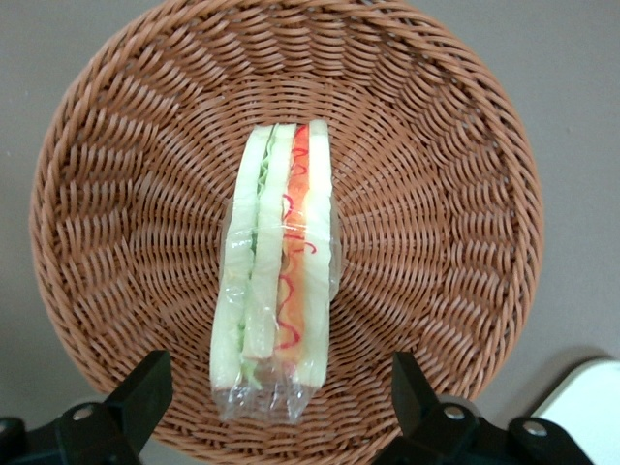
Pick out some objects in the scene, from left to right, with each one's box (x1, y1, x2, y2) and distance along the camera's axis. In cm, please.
1. brown wicker basket: [31, 0, 542, 464]; 25.2 cm
2. wrapped sandwich: [210, 120, 340, 422]; 16.4 cm
3. white plastic object: [533, 359, 620, 465]; 29.0 cm

